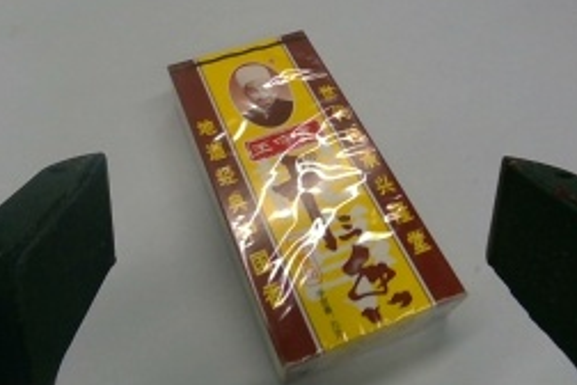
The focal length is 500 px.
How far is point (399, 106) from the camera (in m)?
0.21
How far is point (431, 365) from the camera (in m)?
0.15
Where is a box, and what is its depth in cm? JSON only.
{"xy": [346, 273], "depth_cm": 14.5}
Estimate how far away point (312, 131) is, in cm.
17.4
